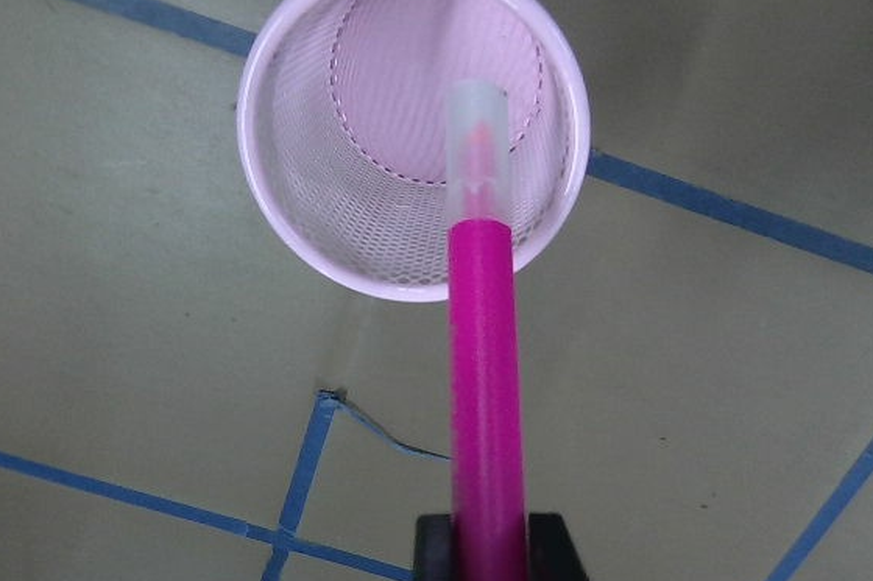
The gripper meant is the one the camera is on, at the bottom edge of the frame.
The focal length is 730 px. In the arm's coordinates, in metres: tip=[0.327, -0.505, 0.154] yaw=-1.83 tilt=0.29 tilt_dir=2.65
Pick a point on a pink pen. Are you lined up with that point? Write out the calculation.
Pink pen: pixel (490, 521)
Spot straight below the gripper: (489, 559)
Gap right in the picture ~ 0.000 m
Gap up in the picture ~ 0.019 m
Picture right, in the arm's axes = (cos(yaw), sin(yaw)) = (cos(-1.83), sin(-1.83)) = (-0.256, -0.967)
Picture up, in the arm's axes = (-sin(yaw), cos(yaw)) = (0.967, -0.256)
Move = gap right * picture right + gap up * picture up = 0.000 * (-0.256, -0.967) + 0.019 * (0.967, -0.256) = (0.018, -0.005) m
Goal = tip + move = (0.327, -0.505) + (0.018, -0.005) = (0.345, -0.510) m
Length of the move = sqrt(0.018**2 + (-0.005)**2) = 0.019 m
Lined up (within 0.02 m)? 0.019 < 0.02, so yes
